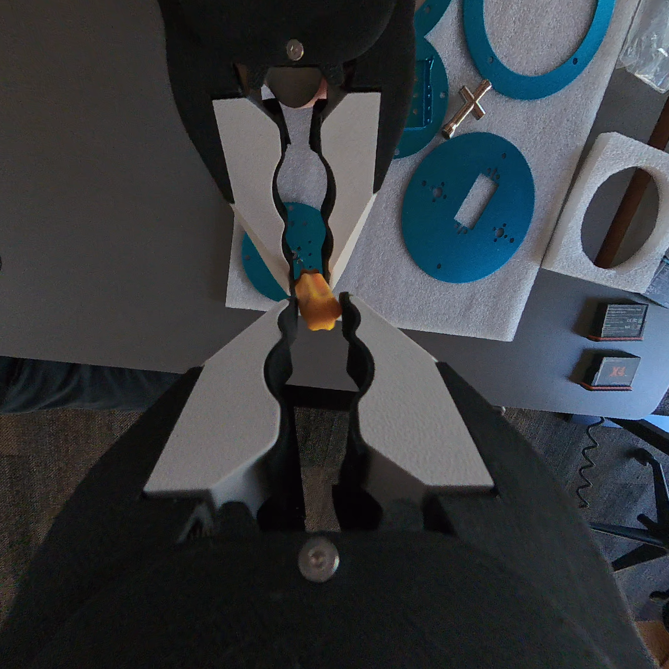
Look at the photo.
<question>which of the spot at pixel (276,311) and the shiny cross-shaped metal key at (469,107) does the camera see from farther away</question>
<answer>That would be the shiny cross-shaped metal key at (469,107).</answer>
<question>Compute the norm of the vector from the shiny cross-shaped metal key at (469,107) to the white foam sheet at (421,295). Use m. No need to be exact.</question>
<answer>My estimate is 0.15 metres.</answer>
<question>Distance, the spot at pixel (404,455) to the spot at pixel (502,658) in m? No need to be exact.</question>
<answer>Estimated: 0.03 metres.</answer>
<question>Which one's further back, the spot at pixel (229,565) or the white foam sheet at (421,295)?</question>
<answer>The more distant is the white foam sheet at (421,295).</answer>
